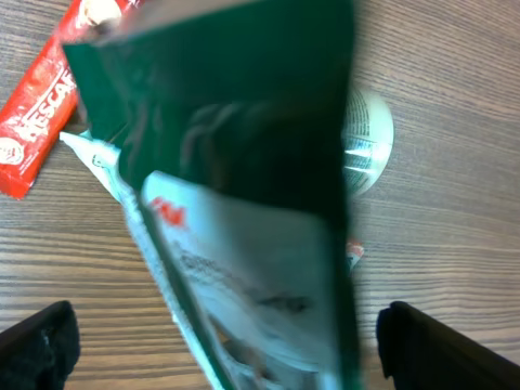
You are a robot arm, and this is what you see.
What vertical offset, in the gripper frame, lies between the red Nescafe stick sachet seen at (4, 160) and the gripper's approach axis, in centimeters? -> 1.0 cm up.
How far does the camera sit from the red Nescafe stick sachet, in centimeters? -> About 17.6 cm.
Measure the sideways offset of the red Nescafe stick sachet from the jaws. Use centimeters. -> 11.5 cm to the left.
